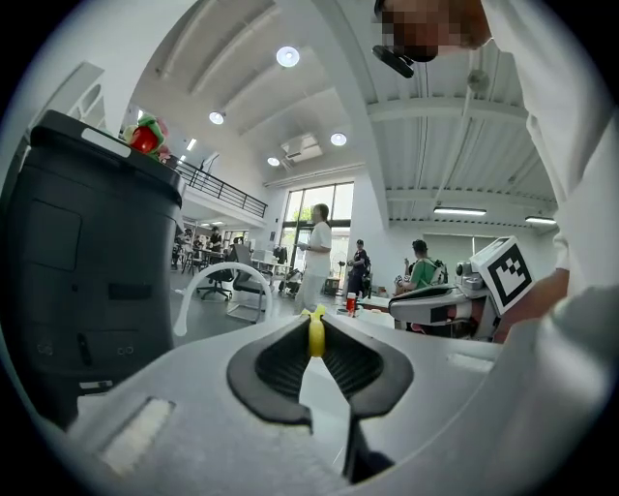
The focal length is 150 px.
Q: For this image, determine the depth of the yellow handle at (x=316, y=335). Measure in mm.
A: Approximately 94 mm
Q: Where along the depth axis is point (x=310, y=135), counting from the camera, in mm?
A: Approximately 4310 mm
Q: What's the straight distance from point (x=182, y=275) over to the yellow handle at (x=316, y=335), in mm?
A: Approximately 4278 mm
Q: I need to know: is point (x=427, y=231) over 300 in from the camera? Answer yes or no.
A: No
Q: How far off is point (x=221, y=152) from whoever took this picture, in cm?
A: Approximately 454.7 cm
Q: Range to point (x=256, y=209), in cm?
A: Approximately 643.0 cm
